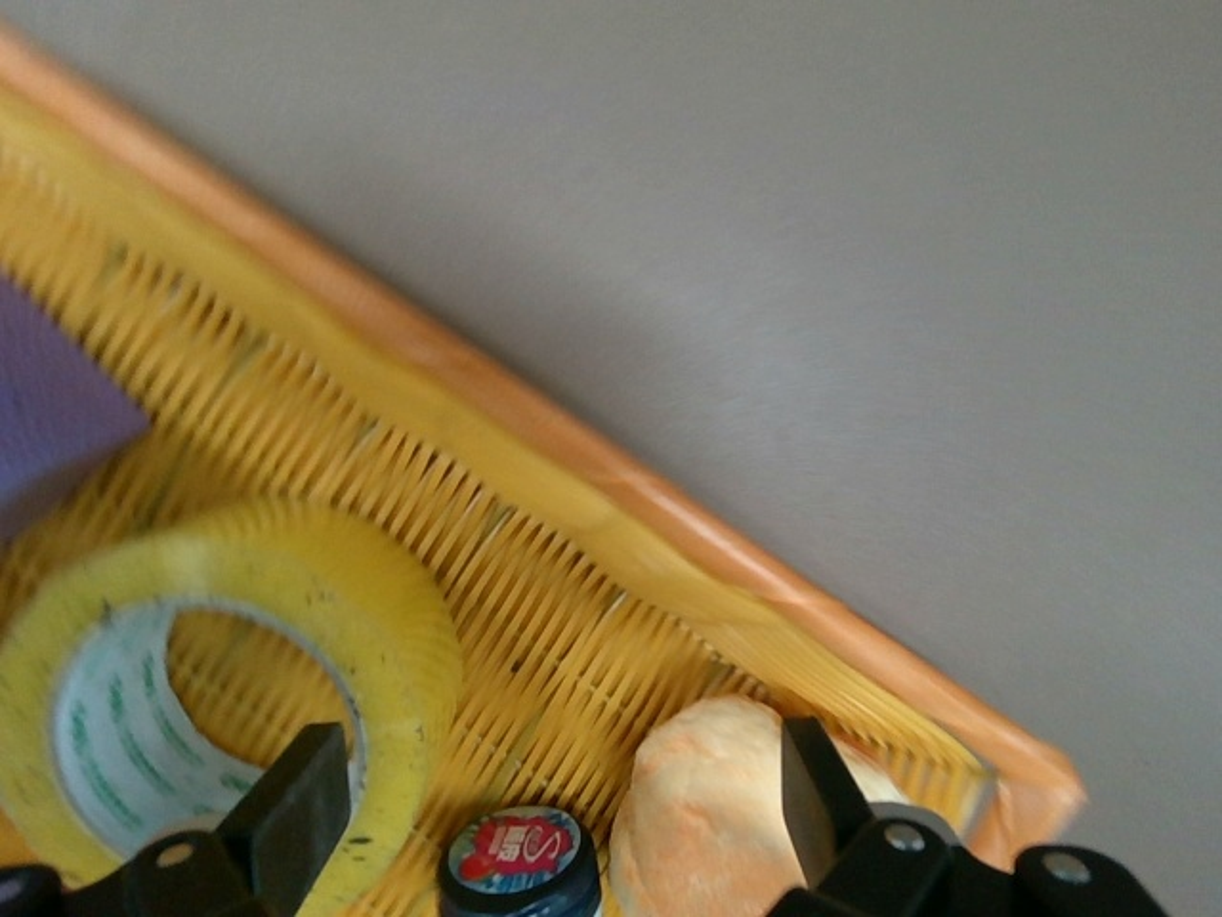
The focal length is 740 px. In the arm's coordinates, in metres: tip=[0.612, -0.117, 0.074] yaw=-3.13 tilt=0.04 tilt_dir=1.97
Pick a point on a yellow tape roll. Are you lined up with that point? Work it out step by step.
Yellow tape roll: at (107, 765)
Going straight down, the gripper lands at: (575, 625)
Gap right in the image ≈ -0.130 m
Gap up in the image ≈ -0.028 m
Image right, in the arm's axes = (cos(yaw), sin(yaw)) = (cos(-3.13), sin(-3.13)) = (-1.000, -0.012)
Image up, in the arm's axes = (-sin(yaw), cos(yaw)) = (0.012, -1.000)
Move = gap right · image right + gap up · image up = -0.130 · (-1.000, -0.012) + (-0.028) · (0.012, -1.000) = (0.130, 0.030) m
New position = tip + move = (0.612, -0.117) + (0.130, 0.030) = (0.742, -0.087) m
Length of the move = √(0.130² + 0.030²) = 0.133 m
Lined up (within 0.02 m)? 0.133 ≥ 0.02, so no
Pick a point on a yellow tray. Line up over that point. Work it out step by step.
Yellow tray: at (287, 377)
Going straight down, the gripper lands at: (575, 625)
Gap right in the image ≈ -0.082 m
Gap up in the image ≈ 0.077 m
Image right, in the arm's axes = (cos(yaw), sin(yaw)) = (cos(-3.13), sin(-3.13)) = (-1.000, -0.012)
Image up, in the arm's axes = (-sin(yaw), cos(yaw)) = (0.012, -1.000)
Move = gap right · image right + gap up · image up = -0.082 · (-1.000, -0.012) + 0.077 · (0.012, -1.000) = (0.083, -0.076) m
New position = tip + move = (0.612, -0.117) + (0.083, -0.076) = (0.695, -0.193) m
Length of the move = √(0.083² + (-0.076)²) = 0.113 m
Lined up before the move (within 0.02 m)? 0.113 ≥ 0.02, so no
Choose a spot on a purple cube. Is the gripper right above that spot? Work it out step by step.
Purple cube: at (65, 419)
Going straight down, the gripper lands at: (575, 625)
Gap right in the image ≈ -0.130 m
Gap up in the image ≈ 0.068 m
Image right, in the arm's axes = (cos(yaw), sin(yaw)) = (cos(-3.13), sin(-3.13)) = (-1.000, -0.012)
Image up, in the arm's axes = (-sin(yaw), cos(yaw)) = (0.012, -1.000)
Move = gap right · image right + gap up · image up = -0.130 · (-1.000, -0.012) + 0.068 · (0.012, -1.000) = (0.131, -0.066) m
New position = tip + move = (0.612, -0.117) + (0.131, -0.066) = (0.743, -0.183) m
Length of the move = √(0.131² + (-0.066)²) = 0.147 m
Lined up (within 0.02 m)? 0.147 ≥ 0.02, so no
